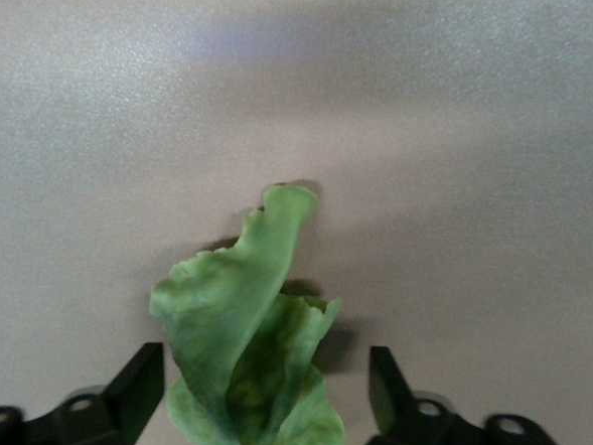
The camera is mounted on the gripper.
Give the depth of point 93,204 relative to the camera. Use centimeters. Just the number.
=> 13.8
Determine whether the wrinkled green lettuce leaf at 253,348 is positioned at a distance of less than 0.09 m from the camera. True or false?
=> False.
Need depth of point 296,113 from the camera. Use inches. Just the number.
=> 5.0
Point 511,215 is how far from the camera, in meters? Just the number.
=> 0.141
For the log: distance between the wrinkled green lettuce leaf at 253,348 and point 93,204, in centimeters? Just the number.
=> 7.7
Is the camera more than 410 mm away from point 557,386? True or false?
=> False.
